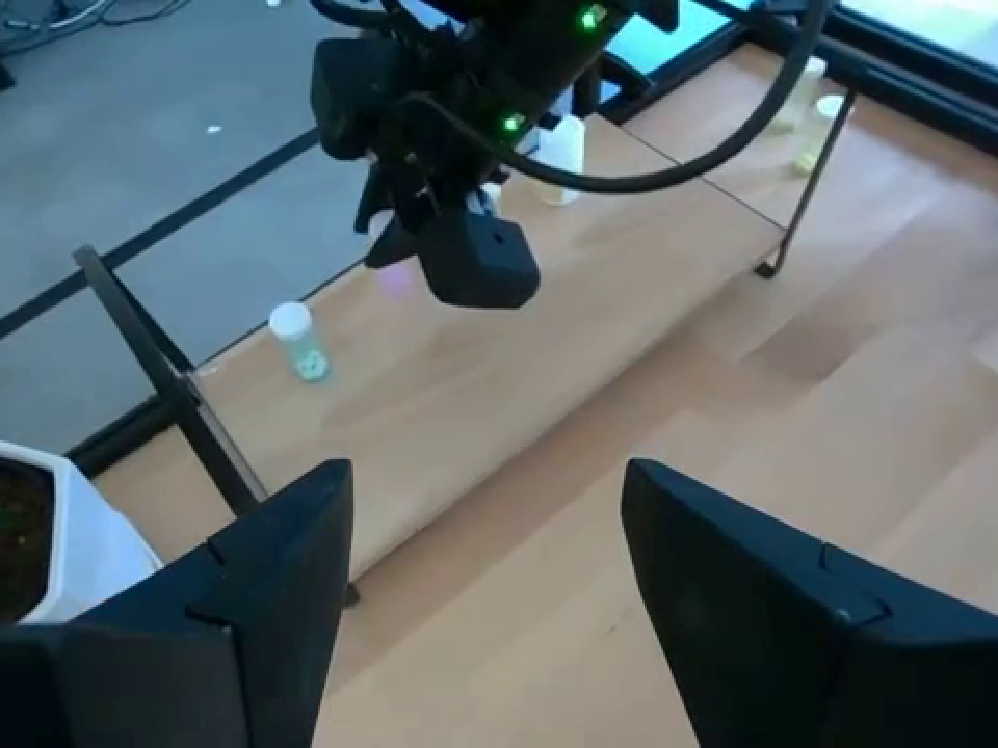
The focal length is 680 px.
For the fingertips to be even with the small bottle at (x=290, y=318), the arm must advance 32 centimeters.
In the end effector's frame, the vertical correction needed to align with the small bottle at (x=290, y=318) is 5 centimeters down.
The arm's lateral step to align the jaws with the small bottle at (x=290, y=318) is 10 centimeters to the left.
